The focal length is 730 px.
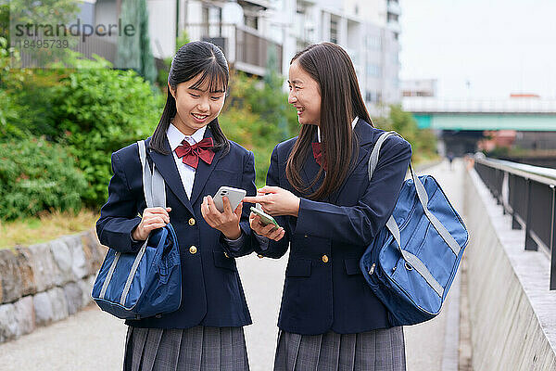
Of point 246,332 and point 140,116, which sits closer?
point 246,332

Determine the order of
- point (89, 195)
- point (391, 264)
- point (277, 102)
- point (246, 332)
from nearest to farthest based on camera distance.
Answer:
point (391, 264) → point (246, 332) → point (89, 195) → point (277, 102)

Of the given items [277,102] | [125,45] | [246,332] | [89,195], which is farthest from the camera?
[277,102]

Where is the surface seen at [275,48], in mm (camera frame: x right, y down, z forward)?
(-97, -5709, 30312)

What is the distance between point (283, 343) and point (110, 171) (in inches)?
295

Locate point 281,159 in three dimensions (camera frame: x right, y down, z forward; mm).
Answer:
(13, -106, 2910)

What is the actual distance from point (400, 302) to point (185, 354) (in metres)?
0.86

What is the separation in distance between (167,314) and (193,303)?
11cm

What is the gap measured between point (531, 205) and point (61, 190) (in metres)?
5.59

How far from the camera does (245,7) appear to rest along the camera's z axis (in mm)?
30766

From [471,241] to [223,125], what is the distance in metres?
9.35

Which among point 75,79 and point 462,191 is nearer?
point 75,79

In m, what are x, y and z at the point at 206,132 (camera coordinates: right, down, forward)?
(-0.30, -0.22, 3.00)

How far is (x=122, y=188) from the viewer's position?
9.41ft

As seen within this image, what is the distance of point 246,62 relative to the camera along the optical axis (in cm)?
2819

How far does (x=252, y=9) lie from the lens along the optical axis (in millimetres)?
30953

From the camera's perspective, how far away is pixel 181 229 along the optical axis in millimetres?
2852

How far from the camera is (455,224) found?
2.79 metres

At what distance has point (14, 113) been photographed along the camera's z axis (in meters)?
9.33

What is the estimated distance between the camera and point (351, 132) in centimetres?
273

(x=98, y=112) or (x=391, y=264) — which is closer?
(x=391, y=264)

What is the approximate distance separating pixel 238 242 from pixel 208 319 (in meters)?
0.32

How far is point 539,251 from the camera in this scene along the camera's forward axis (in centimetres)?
500
